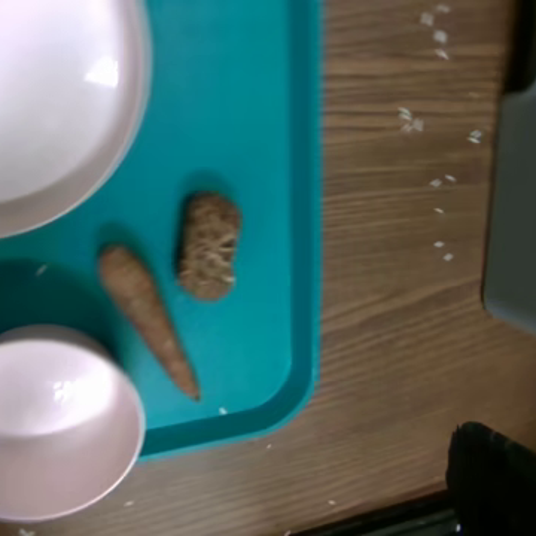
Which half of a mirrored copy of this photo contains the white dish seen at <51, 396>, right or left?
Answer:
right
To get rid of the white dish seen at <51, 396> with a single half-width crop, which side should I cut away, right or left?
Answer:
left
